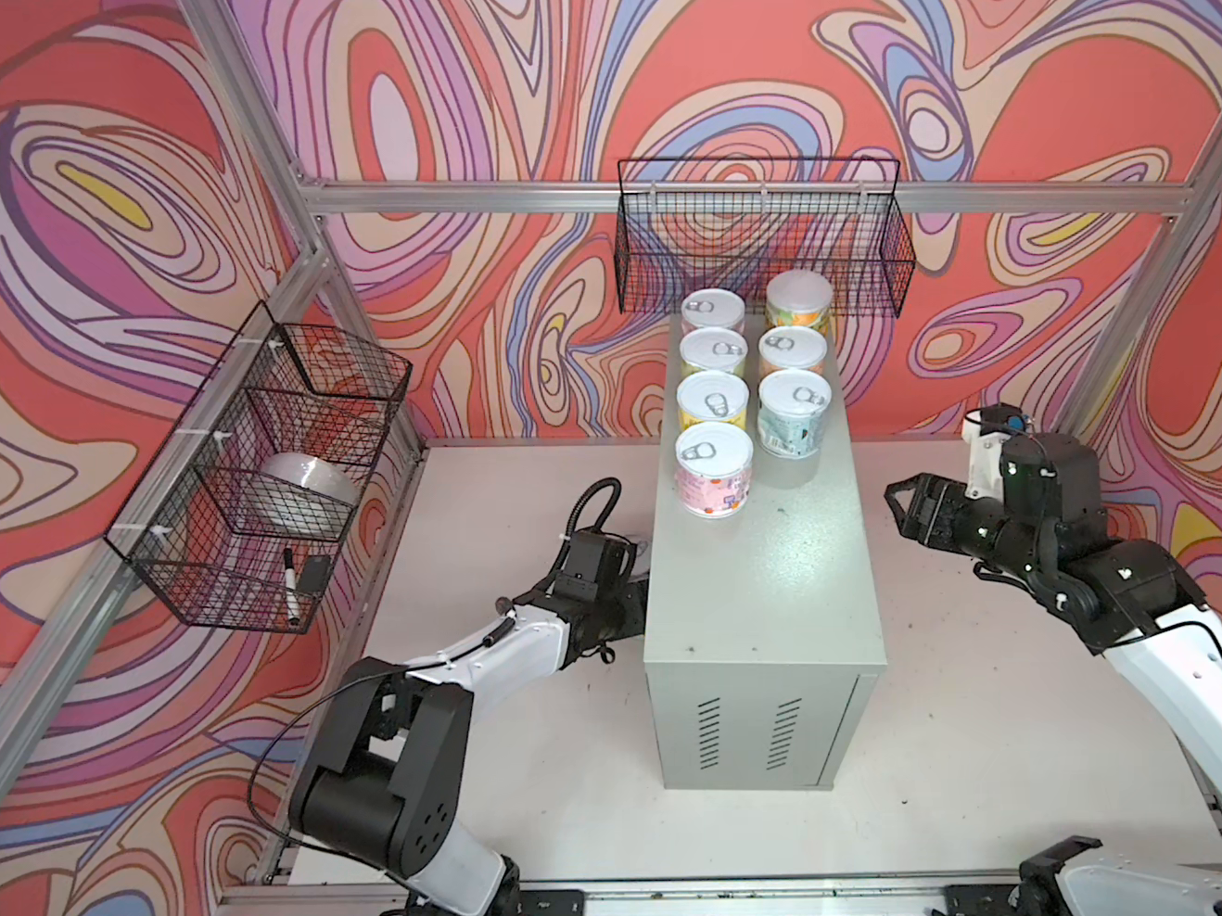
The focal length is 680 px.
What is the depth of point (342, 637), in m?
1.033
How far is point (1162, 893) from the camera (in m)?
0.543
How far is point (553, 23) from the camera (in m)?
0.796
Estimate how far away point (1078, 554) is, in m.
0.535
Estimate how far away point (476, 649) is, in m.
0.544
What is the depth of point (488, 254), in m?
1.005
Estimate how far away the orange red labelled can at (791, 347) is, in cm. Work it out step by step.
True size ≈ 7.6 cm
Edge pixels: (757, 347), (825, 347)
Apparent size = 825 - 757 = 68 px
Depth = focal length × true size / apparent size = 680 × 7.6 / 68 = 76.0 cm
